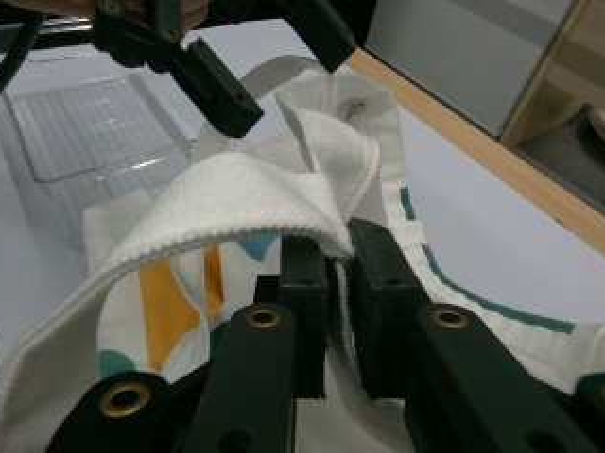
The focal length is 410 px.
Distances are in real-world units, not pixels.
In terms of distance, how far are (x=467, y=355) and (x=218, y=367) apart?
3.6 centimetres

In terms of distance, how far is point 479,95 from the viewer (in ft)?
5.064

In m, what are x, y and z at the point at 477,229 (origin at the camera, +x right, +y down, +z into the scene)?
(0.175, 0.003, 0.412)

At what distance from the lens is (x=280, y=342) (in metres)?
0.063

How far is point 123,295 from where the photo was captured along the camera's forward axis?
0.957 feet

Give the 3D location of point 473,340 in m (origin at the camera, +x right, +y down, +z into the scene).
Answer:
(0.027, 0.018, 0.064)

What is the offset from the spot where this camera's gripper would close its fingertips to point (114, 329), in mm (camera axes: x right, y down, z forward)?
(-135, 64, 164)

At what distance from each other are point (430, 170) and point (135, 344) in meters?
0.352

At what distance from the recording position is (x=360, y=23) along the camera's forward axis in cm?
168.3

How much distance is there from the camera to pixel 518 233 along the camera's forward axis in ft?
1.364

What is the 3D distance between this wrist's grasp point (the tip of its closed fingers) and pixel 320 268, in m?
0.029

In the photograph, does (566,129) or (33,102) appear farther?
(566,129)

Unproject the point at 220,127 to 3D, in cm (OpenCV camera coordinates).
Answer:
(-3.5, -4.3, 17.7)

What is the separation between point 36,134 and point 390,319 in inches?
18.27

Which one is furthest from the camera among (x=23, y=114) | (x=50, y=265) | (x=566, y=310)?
(x=23, y=114)

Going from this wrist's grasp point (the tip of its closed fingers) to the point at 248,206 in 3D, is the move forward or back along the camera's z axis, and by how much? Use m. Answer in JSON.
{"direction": "back", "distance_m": 0.030}

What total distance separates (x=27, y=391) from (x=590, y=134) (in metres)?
2.178

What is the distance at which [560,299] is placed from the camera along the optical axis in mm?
365

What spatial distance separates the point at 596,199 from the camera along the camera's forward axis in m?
1.472

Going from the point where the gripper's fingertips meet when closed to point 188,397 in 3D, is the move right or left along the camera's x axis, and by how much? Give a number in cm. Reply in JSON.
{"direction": "left", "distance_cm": 2.6}

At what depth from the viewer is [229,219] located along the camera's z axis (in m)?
0.078

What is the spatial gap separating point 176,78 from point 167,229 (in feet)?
0.400

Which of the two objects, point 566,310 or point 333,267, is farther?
point 566,310

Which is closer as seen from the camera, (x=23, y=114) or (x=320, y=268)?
(x=320, y=268)

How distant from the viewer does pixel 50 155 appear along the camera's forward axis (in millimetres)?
402

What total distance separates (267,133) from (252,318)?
16.71 inches

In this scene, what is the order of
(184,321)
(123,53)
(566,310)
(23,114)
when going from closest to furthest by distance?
(123,53) < (184,321) < (566,310) < (23,114)
